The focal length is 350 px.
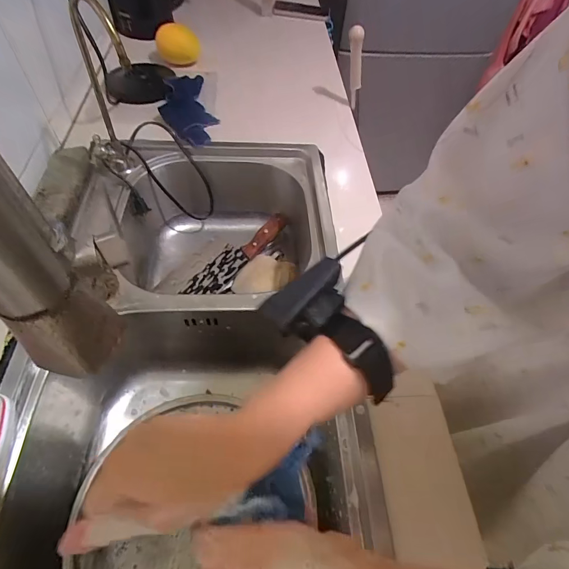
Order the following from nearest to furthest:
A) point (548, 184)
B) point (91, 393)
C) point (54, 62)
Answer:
point (548, 184)
point (91, 393)
point (54, 62)

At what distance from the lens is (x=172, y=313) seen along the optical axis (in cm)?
47.1

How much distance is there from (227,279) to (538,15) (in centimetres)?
164.0

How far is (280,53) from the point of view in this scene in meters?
1.023

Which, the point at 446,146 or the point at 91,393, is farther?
the point at 91,393

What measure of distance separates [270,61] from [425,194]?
1031mm

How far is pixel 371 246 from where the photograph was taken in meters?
0.278

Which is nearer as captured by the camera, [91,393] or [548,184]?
[548,184]

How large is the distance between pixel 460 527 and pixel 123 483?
325mm

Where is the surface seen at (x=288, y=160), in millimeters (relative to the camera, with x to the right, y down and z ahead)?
(7, -224, 639)

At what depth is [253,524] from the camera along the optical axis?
0.700ft

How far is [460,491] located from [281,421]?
0.257 m

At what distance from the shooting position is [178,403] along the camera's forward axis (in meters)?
0.470

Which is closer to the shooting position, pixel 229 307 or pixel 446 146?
pixel 446 146

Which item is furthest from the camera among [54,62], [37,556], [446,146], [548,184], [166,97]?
[166,97]

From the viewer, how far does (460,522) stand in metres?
0.351

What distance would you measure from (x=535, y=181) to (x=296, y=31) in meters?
0.961

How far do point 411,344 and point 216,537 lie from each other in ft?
0.555

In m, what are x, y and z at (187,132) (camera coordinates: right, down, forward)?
(-0.174, -0.273, 0.637)

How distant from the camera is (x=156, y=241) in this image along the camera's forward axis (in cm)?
66.5

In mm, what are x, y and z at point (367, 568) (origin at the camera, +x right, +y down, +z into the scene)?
(48, 162, 202)

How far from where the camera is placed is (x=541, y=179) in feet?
0.672

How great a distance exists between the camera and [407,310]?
24.3 cm
